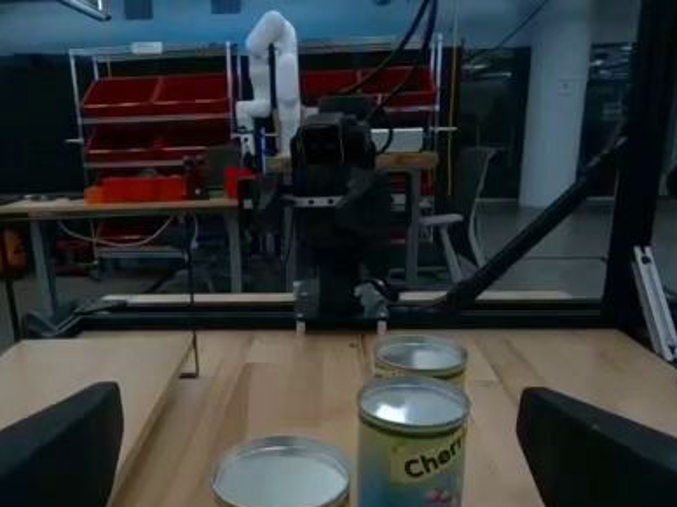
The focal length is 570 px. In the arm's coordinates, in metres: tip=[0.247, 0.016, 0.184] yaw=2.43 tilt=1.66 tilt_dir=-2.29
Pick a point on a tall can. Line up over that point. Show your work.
Tall can: at (409, 356)
Going straight down, the gripper lands: below the picture
Error right in the picture ≈ 0.073 m
Error up in the picture ≈ 0.260 m
Picture right, in the arm's axes = (cos(yaw), sin(yaw)) = (cos(2.43), sin(2.43)) = (-0.757, 0.653)
Picture up, in the arm's axes = (-sin(yaw), cos(yaw)) = (-0.653, -0.757)
Move = error right × picture right + error up × picture up = 0.073 × (-0.757, 0.653) + 0.260 × (-0.653, -0.757) = (-0.225, -0.149) m
New position = tip + move = (0.247, 0.016) + (-0.225, -0.149) = (0.022, -0.133) m
Distance to move = √((-0.225)² + (-0.149)²) = 0.270 m
Lined up already (within 0.02 m)? 0.270 ≥ 0.02, so no
